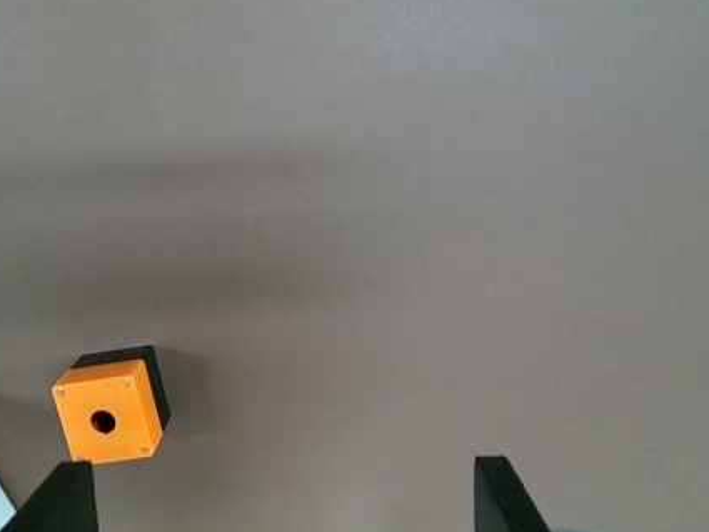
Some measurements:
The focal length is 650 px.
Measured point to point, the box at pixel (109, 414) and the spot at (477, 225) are 362 millimeters apart.
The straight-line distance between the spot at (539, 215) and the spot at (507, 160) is 57 millimeters.
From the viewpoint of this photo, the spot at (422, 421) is 620 millimeters away.
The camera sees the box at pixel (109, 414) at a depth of 564 millimeters.
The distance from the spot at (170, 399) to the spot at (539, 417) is 347 millimeters.
